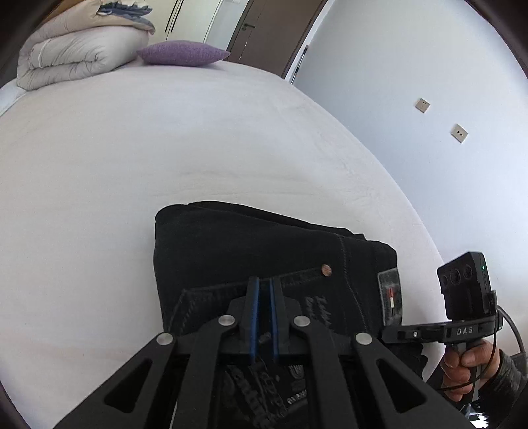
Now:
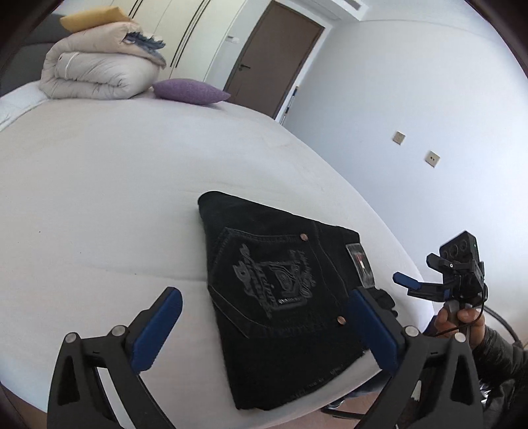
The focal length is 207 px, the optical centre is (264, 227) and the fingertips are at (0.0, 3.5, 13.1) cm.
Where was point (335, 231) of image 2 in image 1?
[366, 252]
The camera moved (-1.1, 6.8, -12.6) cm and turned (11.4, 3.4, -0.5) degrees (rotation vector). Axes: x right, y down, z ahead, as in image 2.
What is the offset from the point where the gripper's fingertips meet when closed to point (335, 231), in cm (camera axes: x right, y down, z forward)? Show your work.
Match in image 1: (366, 252)
Lens distortion: small
Corrected for the turn = (366, 252) rotated by (-11.4, -3.4, 0.5) degrees = (355, 295)
Parallax in y = 295 - 231 = 64 px
Pixels from centre = 295 - 227 = 68 px
Depth = (focal length · move down - pixels from centre · move ahead) / parallax = (207 · 6.8 - 68 · (-12.6)) / 64 = (1407.6 - (-856.8)) / 64 = 2264.4 / 64 = 35.4 cm
Right of the camera ≈ 12.7 cm
Down from the camera ≈ 0.7 cm
Offset = (right, down, depth) - fingertips = (12.7, 0.7, 35.4) - (0.0, 3.5, 13.1) = (12.7, -2.8, 22.3) cm
Between the fingers? no
